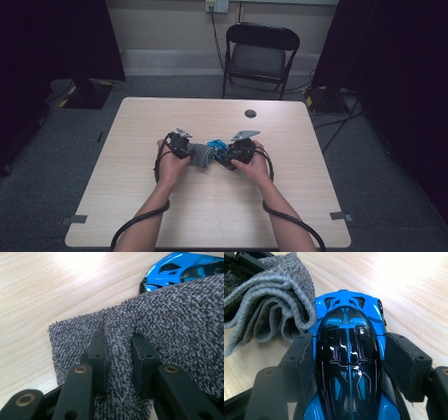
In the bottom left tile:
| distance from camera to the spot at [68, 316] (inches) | 5.7 |
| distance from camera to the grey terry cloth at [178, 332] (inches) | 3.3 |
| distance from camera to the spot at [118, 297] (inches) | 6.1 |
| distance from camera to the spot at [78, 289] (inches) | 6.2 |
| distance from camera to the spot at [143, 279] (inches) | 5.7 |
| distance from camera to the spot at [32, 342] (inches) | 5.3 |
